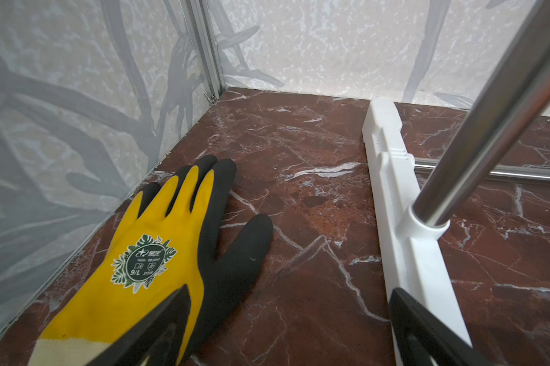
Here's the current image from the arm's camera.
Please say distance from gripper finger tip until the yellow-and-black glove at (160, 259). Measure in cm. No need to be exact. Format: JSON
Answer:
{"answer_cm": 11}
